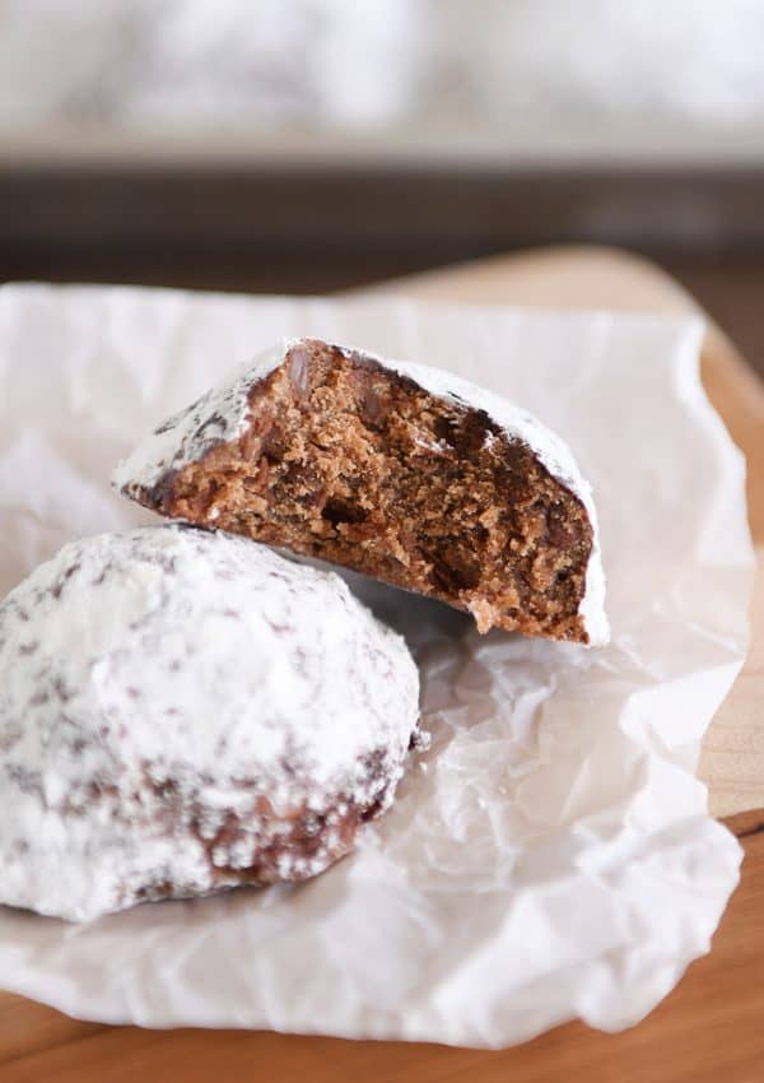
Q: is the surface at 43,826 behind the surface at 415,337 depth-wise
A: No
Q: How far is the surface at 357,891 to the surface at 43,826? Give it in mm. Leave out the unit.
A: 31
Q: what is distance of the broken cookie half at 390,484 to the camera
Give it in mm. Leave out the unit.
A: 212
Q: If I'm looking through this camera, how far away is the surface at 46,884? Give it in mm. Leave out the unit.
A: 189
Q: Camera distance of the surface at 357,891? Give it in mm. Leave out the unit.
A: 193
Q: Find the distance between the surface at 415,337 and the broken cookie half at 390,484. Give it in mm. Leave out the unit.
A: 61
